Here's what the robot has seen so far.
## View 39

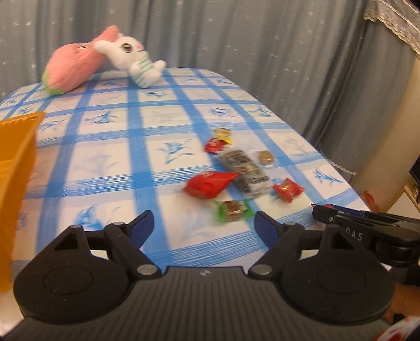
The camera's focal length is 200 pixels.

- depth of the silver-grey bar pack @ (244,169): 25.3 cm.
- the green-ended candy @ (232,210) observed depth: 20.8 cm.
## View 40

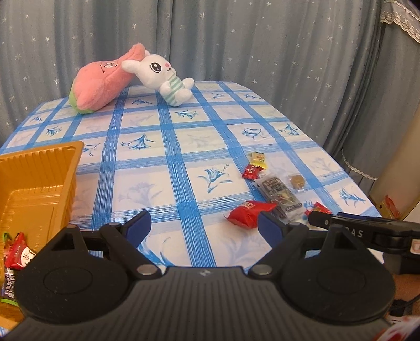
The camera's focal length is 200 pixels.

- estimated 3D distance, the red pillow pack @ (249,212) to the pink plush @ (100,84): 43.6 cm.
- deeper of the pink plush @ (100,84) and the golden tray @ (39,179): The pink plush.
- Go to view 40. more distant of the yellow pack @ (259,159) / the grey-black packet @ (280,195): The yellow pack.
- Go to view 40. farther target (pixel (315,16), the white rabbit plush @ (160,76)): Pixel (315,16).
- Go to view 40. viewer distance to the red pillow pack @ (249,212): 23.4 cm.
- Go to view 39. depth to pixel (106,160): 25.1 cm.
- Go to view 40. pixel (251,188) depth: 30.3 cm.
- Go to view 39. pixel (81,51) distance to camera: 36.2 cm.
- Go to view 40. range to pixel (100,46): 57.4 cm.
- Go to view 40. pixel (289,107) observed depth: 103.4 cm.
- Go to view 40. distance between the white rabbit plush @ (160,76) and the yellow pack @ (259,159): 30.0 cm.
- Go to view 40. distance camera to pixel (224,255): 21.4 cm.
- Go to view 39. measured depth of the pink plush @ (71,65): 34.5 cm.
